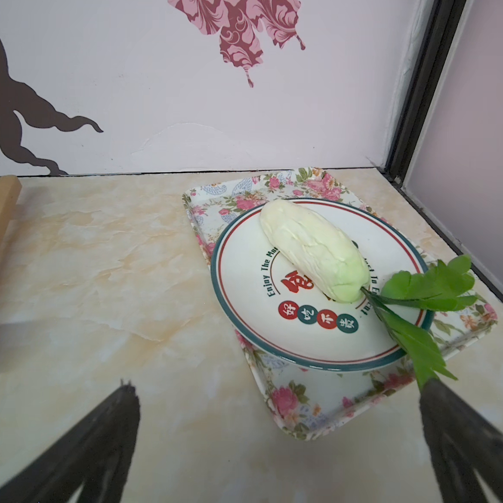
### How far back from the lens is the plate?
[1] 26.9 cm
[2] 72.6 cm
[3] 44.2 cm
1

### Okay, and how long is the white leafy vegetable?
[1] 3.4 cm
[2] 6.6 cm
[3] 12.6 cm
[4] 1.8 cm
3

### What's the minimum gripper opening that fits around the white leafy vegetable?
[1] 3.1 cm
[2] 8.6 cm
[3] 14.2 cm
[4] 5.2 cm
4

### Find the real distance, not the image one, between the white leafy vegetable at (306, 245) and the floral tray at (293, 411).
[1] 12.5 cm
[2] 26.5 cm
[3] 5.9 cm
1

